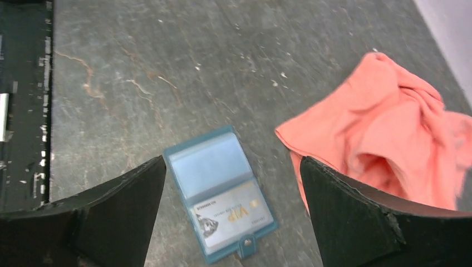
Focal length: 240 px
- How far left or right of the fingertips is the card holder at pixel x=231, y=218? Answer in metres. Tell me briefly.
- 0.002 metres left.
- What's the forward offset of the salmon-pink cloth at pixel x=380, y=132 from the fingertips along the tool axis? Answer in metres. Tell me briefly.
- 0.128 metres from the fingertips.
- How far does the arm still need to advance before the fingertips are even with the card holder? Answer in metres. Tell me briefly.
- About 0.030 metres, forward only.
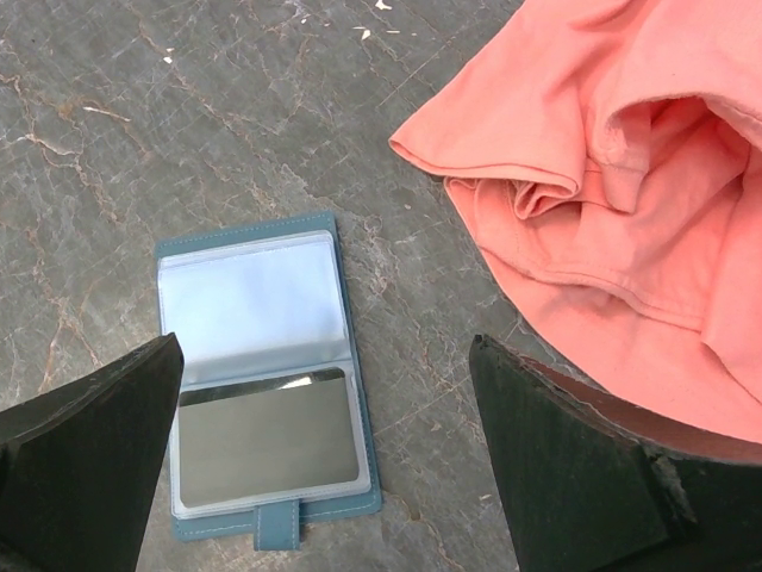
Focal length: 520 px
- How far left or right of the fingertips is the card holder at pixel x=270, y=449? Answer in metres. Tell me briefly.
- 0.027 metres left.
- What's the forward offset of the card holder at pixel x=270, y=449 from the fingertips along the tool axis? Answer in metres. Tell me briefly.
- 0.015 metres from the fingertips.
